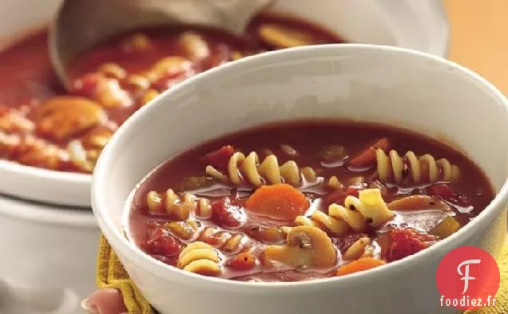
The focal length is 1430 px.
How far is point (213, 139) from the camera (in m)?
0.59
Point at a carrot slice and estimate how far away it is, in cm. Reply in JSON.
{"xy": [278, 201], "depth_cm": 53.1}
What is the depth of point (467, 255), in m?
0.48
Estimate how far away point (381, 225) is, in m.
0.52
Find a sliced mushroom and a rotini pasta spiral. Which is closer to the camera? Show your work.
Sliced mushroom: at (303, 250), depth ≈ 49.7 cm
Rotini pasta spiral: at (261, 171), depth ≈ 56.2 cm
Compare the depths: 49.7 < 56.2
Closer: sliced mushroom
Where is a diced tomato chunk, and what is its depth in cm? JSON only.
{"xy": [406, 243], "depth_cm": 49.7}
